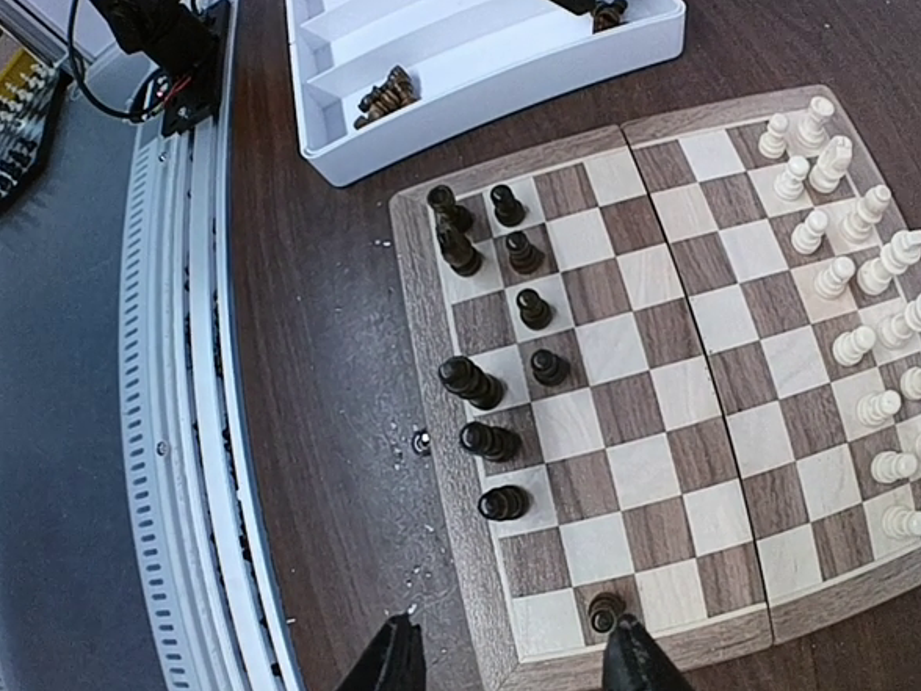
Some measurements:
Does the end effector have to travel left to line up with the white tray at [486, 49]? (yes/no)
Yes.
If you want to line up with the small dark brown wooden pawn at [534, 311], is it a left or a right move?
Right.
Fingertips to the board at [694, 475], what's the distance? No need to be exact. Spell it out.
Sixteen centimetres.
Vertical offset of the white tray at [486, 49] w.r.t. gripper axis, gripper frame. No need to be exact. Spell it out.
Up fifteen centimetres.
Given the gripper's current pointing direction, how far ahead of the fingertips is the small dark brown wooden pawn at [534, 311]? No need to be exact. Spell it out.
Seventeen centimetres.
